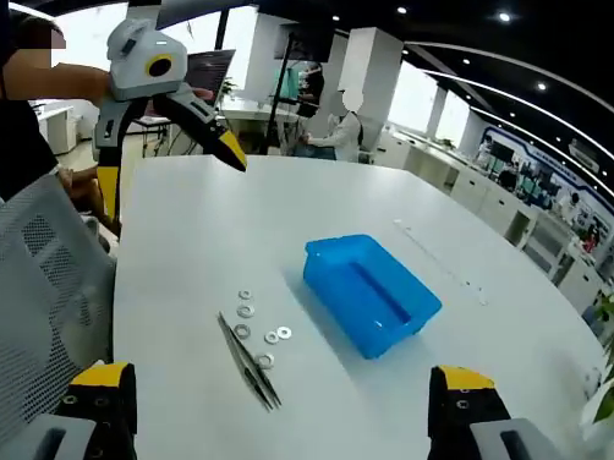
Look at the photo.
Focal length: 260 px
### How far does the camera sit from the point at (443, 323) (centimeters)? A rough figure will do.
34

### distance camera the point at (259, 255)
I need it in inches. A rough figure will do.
14

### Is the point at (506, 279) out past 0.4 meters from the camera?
Yes

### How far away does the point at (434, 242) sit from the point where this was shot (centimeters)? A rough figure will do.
55

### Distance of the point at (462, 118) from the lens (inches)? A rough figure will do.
179

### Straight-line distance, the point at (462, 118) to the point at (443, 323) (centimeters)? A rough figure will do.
591

